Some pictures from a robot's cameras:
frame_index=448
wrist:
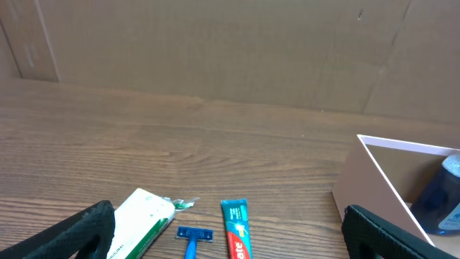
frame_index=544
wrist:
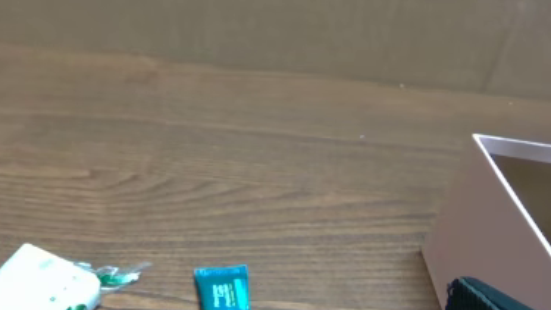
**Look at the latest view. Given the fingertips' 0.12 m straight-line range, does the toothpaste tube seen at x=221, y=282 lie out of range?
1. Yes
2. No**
1

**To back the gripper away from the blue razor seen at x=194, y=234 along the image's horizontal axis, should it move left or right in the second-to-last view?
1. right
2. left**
1

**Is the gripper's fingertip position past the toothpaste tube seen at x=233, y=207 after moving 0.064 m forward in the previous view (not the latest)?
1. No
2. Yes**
1

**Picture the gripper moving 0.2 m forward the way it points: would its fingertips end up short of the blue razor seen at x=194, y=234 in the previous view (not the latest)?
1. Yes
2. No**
2

